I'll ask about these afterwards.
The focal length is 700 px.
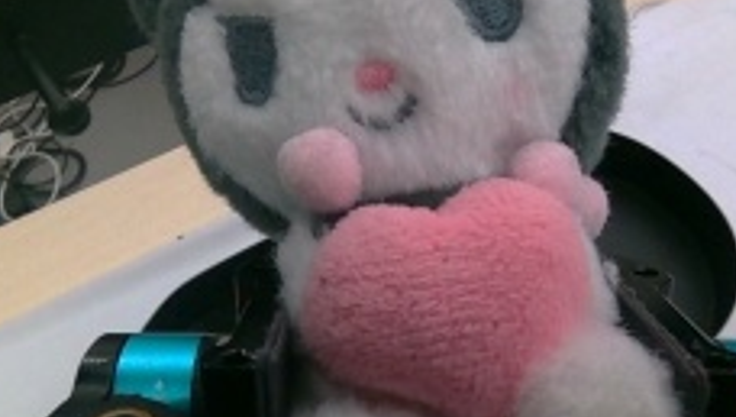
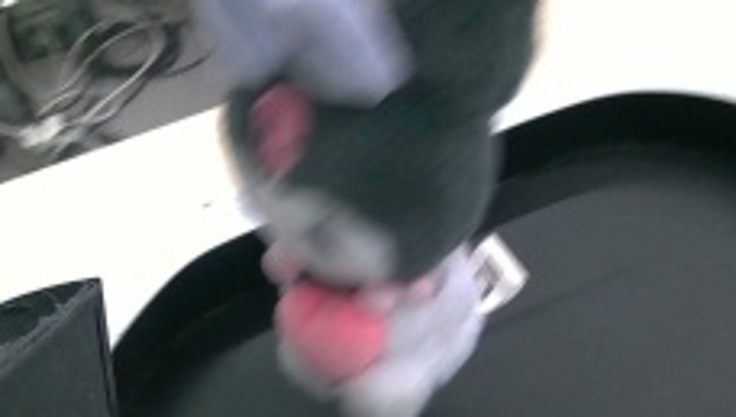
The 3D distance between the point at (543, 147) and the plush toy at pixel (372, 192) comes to 15.8 cm.
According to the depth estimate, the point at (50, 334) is 7.3 cm from the camera.
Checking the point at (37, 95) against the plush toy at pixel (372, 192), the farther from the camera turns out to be the point at (37, 95).
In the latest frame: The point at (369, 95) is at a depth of 14.9 cm.
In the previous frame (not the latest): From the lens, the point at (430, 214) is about 6.1 cm away.
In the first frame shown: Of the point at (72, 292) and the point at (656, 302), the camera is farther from the point at (72, 292).
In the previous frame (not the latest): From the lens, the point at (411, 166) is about 6.9 cm away.
